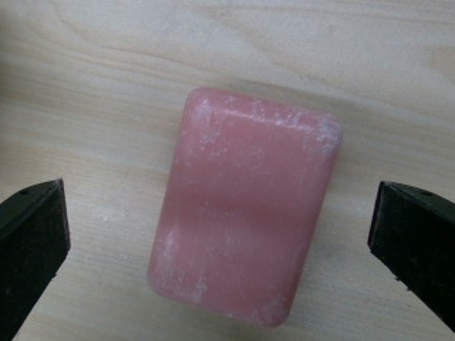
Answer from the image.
length (the soap bar): 2.9 inches
gripper opening for the soap bar: 2.0 inches
